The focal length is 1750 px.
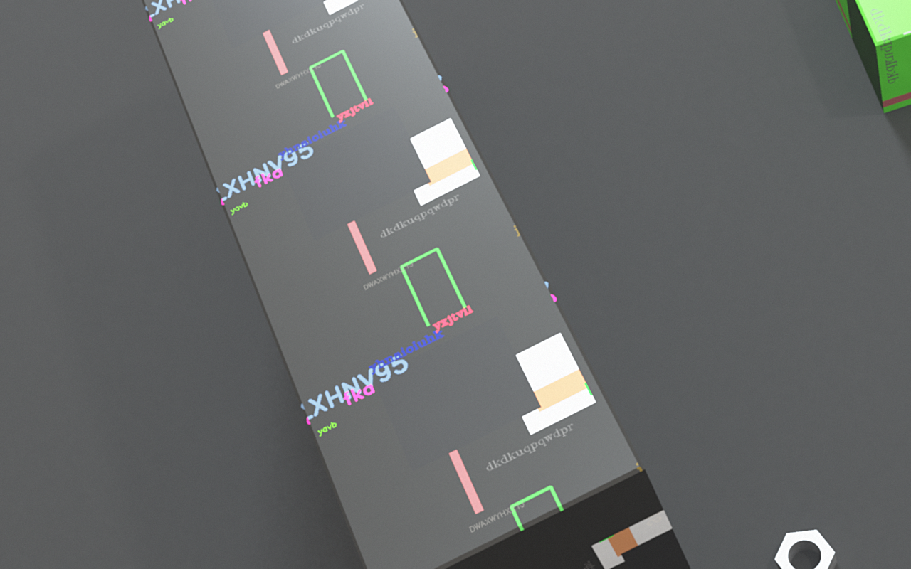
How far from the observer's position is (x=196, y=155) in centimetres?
70.8

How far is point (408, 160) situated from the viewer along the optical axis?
1.419 feet

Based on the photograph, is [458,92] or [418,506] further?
[458,92]

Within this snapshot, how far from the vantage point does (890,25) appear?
0.596 meters

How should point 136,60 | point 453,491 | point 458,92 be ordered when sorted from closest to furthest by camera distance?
1. point 453,491
2. point 458,92
3. point 136,60

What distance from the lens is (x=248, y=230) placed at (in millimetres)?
436

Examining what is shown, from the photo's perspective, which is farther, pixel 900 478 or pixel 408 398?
pixel 900 478

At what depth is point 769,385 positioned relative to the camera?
0.588 meters

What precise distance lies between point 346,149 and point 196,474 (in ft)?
0.752

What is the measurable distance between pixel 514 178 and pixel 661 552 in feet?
0.882

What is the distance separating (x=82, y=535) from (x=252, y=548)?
0.068 meters

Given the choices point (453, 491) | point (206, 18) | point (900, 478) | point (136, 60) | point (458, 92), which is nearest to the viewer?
point (453, 491)

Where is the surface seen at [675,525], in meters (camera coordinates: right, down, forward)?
(0.072, 0.079, 0.573)

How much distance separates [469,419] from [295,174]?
8.7 cm

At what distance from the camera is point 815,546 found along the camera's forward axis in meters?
0.552

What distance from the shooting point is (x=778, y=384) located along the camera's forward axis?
0.588m

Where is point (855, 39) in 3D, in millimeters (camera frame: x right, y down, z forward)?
(146, -90, 639)

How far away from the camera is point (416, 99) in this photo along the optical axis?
44.1cm

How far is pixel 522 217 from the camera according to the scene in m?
0.649

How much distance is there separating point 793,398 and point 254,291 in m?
0.210

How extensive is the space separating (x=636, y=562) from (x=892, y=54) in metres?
0.261

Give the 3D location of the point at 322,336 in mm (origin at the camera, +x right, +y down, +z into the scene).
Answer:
(-32, 12, 414)
